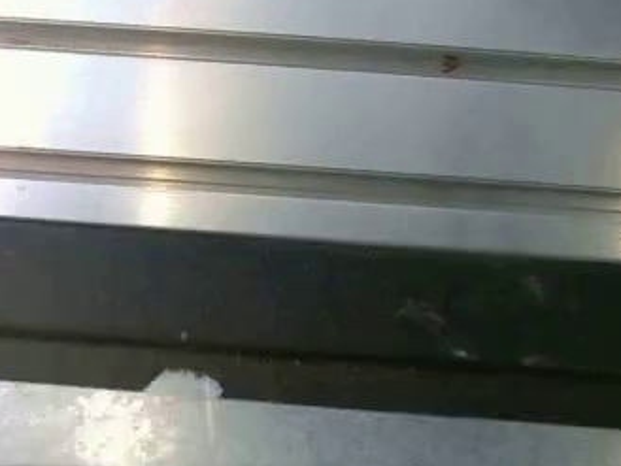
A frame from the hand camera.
[request] Say the depth of the point at (369, 189). I need it in inches.
[reply] 9.3 inches
[request] From the camera's point of view, is the case at (348, 434) or the point at (34, 4) farther away?
[reply] the point at (34, 4)
[request] Using depth, how far is the point at (34, 4) from the case at (348, 434)? I need it in inches.
[reply] 8.7 inches
[request] If I'm looking through this camera, how far away is the point at (537, 87)? I need it in inches.
[reply] 9.2 inches
[request] The point at (80, 104) closer than the point at (191, 427)? True or false?
[reply] false
[request] Compute the depth of the point at (493, 66) in camera coordinates. I need it in inches.
[reply] 9.3 inches
[request] Report the point-to-point distance between the point at (537, 87) and the point at (369, 189). I need it in inches.
[reply] 2.4 inches
[request] Would you say the point at (391, 233) lies more than 14 inches from where the camera is? True or false?
[reply] false
